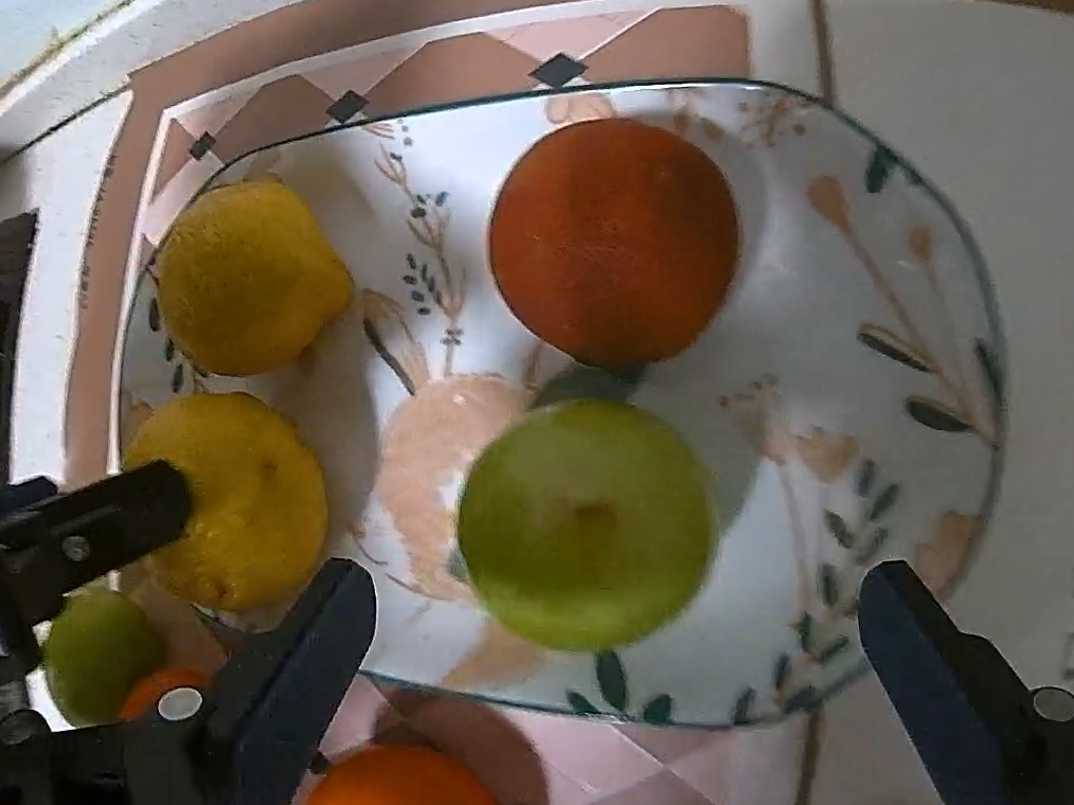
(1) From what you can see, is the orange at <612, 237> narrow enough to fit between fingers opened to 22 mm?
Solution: No.
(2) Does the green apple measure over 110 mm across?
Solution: No.
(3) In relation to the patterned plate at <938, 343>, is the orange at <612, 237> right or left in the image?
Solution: left
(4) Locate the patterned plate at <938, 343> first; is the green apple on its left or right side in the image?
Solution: left
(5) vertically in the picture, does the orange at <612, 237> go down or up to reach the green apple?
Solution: down
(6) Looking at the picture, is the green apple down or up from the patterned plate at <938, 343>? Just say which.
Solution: down
